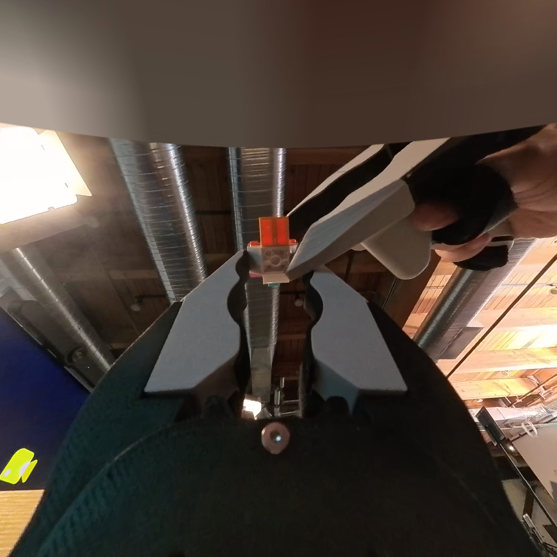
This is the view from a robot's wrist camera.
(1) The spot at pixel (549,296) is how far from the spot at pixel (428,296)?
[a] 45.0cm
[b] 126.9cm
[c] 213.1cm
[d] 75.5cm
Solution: [c] 213.1cm
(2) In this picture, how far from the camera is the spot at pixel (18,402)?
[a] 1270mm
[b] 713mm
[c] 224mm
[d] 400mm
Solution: [a] 1270mm
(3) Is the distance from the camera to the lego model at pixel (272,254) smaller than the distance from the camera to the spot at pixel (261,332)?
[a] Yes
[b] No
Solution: [a] Yes
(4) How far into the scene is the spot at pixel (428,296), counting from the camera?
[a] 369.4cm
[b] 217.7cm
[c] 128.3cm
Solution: [a] 369.4cm
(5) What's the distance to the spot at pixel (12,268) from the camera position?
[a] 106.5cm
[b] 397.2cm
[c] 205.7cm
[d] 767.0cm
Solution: [c] 205.7cm
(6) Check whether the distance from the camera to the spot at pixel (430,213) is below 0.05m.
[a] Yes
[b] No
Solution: [b] No
